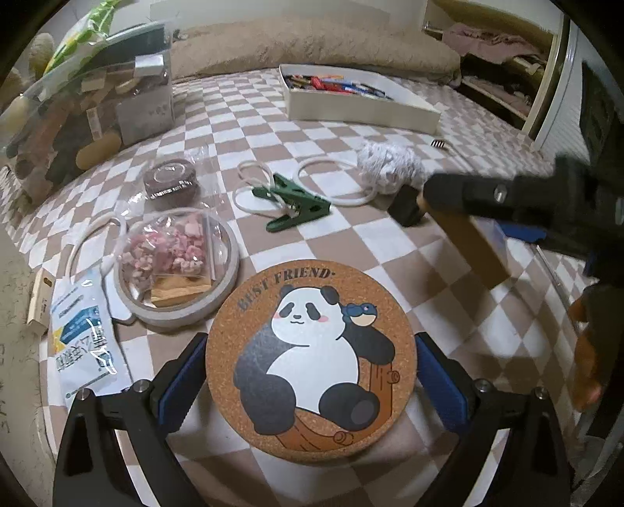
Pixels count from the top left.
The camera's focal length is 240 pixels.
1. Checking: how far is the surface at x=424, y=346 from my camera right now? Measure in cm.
Roughly 9.3cm.
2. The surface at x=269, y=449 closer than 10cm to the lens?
yes
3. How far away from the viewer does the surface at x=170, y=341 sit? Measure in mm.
Close to 116mm.
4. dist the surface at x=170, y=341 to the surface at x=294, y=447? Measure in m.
About 0.090m.
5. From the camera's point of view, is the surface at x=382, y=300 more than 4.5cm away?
yes
